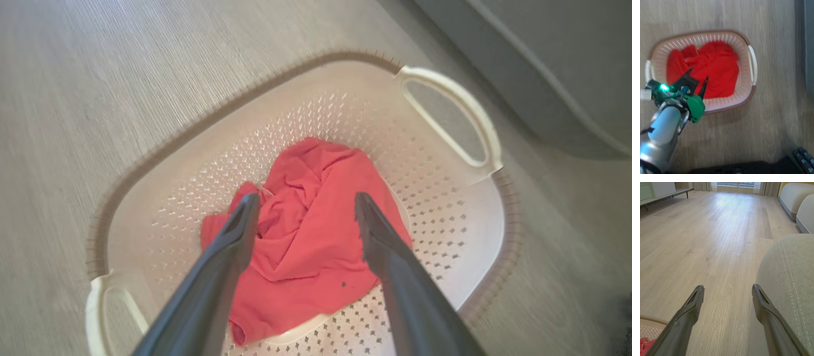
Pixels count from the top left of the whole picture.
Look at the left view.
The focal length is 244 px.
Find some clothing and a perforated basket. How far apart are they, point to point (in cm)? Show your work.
Clothing: at (311, 237), depth ≈ 25.9 cm
Perforated basket: at (444, 208), depth ≈ 24.5 cm
Offset across the image ≈ 13.9 cm
Depth offset = 25.9 - 24.5 = 1.4 cm
Straight-line distance = sqrt(offset across the image^2 + depth offset^2) = sqrt(13.9^2 + 1.4^2) = 14.0 cm
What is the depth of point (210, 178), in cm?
24.3
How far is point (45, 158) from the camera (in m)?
0.337
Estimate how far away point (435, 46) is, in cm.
41.6
